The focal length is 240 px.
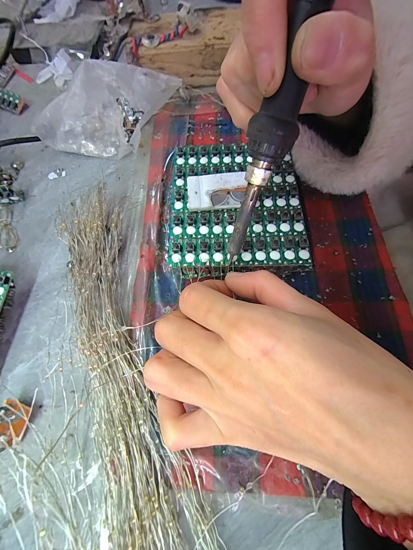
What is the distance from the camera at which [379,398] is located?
80 millimetres

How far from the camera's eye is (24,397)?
0.159 meters

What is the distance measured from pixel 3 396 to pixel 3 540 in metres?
0.075

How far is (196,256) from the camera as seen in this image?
0.160 meters

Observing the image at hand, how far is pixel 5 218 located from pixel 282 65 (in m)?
0.250

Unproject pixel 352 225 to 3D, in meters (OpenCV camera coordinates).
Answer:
(0.122, -0.042, 0.197)

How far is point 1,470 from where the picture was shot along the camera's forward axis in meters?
0.143

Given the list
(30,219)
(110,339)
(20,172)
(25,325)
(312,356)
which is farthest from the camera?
(20,172)

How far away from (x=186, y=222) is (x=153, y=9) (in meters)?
0.453

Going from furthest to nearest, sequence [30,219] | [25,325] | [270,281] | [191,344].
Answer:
[30,219], [25,325], [270,281], [191,344]

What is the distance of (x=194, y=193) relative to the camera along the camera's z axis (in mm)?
168

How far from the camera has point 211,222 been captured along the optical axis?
0.559 feet

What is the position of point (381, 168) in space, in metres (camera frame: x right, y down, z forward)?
(0.112, -0.069, 0.151)

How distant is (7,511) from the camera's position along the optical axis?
13.5 cm

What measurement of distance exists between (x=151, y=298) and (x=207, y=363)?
0.294 feet

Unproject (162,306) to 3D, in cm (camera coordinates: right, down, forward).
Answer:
(-3.3, 2.4, 17.5)

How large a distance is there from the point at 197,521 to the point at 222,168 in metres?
0.225

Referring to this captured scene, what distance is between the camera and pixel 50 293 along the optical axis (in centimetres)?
18.8

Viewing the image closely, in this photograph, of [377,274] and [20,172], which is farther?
[20,172]

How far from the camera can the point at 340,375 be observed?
8.3 centimetres

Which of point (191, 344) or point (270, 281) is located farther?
point (270, 281)

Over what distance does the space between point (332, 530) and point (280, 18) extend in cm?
23.7

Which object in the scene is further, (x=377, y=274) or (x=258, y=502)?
(x=377, y=274)
